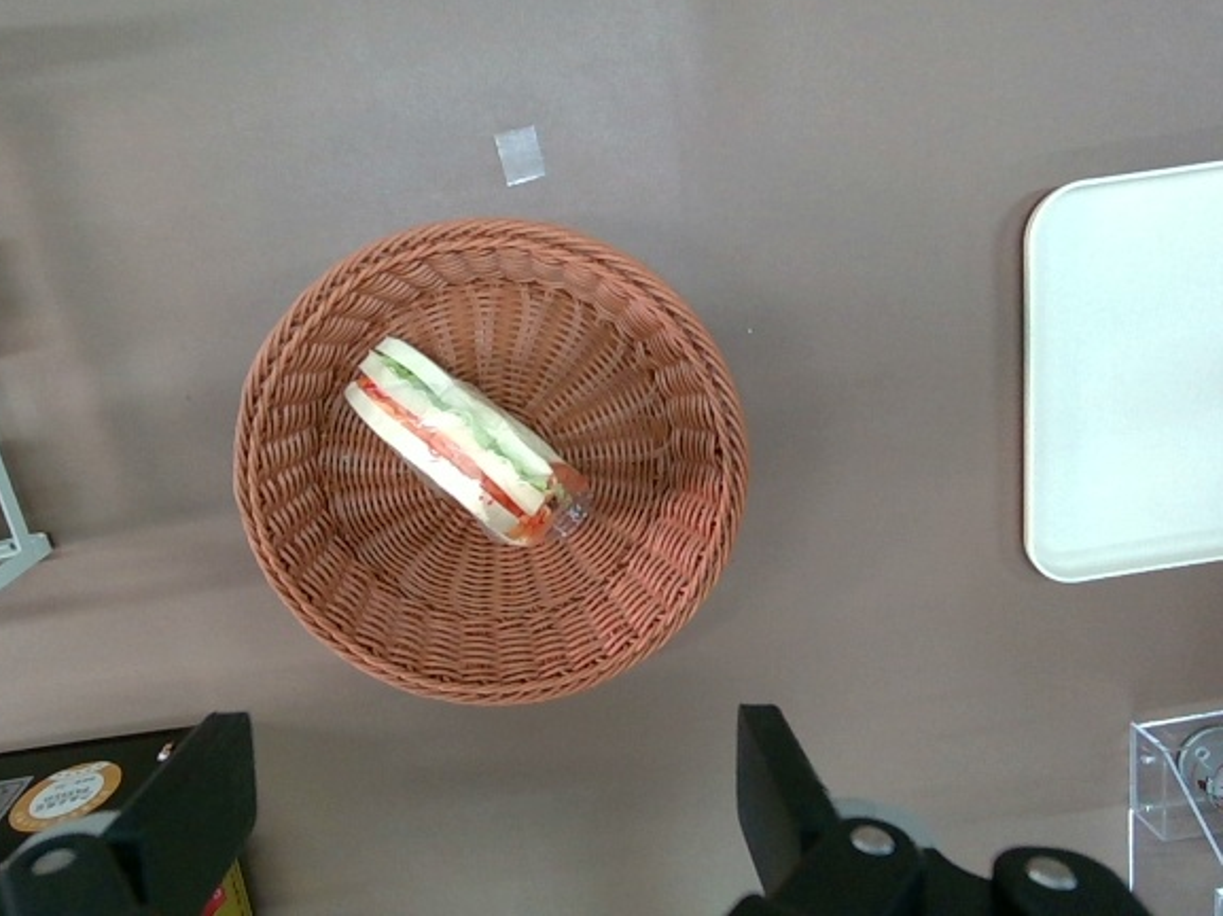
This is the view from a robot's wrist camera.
the basket @ (302, 535) depth (cm) ... 48.9
grip width for the sandwich @ (461, 444) (cm) ... 5.1
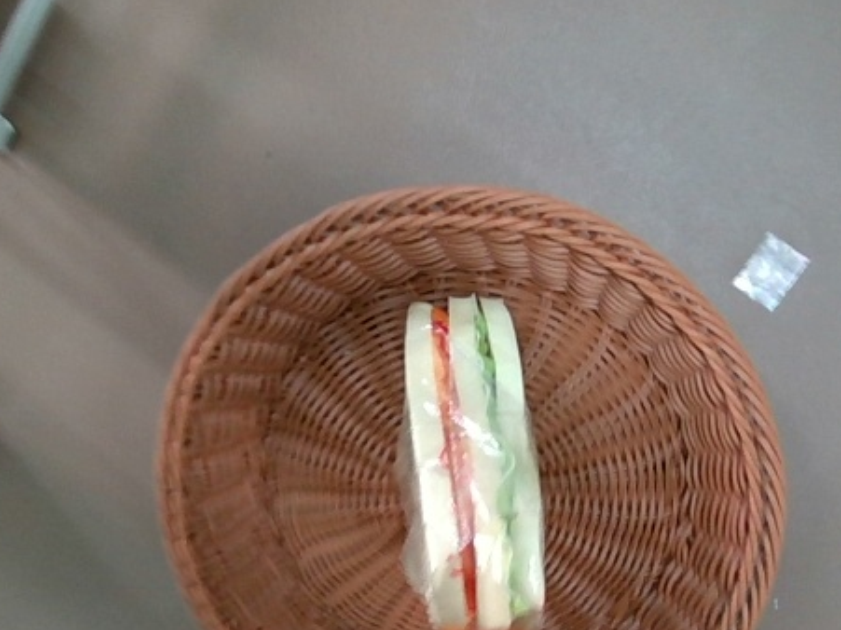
the foil scrap @ (774, 271) depth (cm) ... 34.5
grip width for the foil scrap @ (774, 271) (cm) ... 2.4
